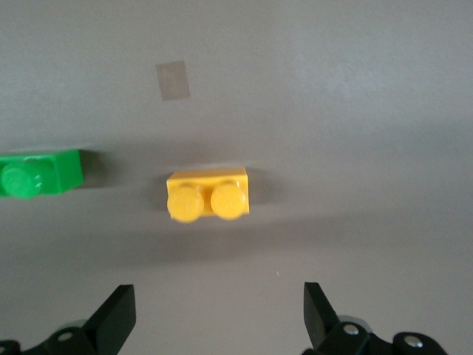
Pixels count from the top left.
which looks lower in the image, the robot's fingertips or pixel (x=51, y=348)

In the image, pixel (x=51, y=348) appears lower than the robot's fingertips.

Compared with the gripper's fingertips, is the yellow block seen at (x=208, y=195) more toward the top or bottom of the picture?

The yellow block seen at (x=208, y=195) is closer to the top edge than the gripper's fingertips.

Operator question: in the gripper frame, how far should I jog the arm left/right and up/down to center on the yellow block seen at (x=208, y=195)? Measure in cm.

The gripper should go 1.3 cm left and 4.6 cm up.

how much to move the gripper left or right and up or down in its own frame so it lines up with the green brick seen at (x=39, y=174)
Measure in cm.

The sideways and vertical offset from the gripper's axis to the green brick seen at (x=39, y=174) is 12.8 cm left and 6.4 cm up.

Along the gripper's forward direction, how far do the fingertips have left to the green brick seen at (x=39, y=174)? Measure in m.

Estimated 0.038 m.

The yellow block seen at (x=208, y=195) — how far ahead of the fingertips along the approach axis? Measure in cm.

Approximately 5.8 cm.

